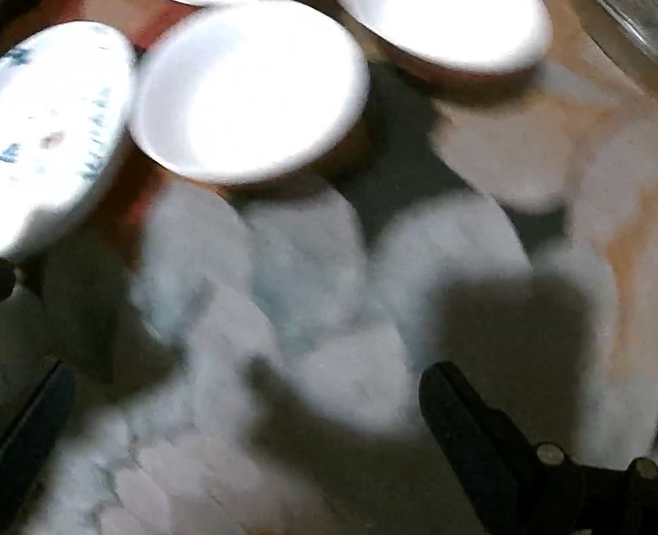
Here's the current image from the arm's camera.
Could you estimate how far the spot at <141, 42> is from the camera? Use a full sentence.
Looking through the camera, the spot at <141, 42> is about 24.8 cm away.

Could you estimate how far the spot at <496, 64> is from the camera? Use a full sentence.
Looking through the camera, the spot at <496, 64> is about 16.1 cm away.

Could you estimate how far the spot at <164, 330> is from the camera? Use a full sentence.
Looking through the camera, the spot at <164, 330> is about 19.6 cm away.

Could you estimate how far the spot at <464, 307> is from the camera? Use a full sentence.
Looking through the camera, the spot at <464, 307> is about 18.6 cm away.

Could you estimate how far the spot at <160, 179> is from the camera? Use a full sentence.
Looking through the camera, the spot at <160, 179> is about 21.6 cm away.

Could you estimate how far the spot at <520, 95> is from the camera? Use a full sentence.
Looking through the camera, the spot at <520, 95> is about 21.0 cm away.

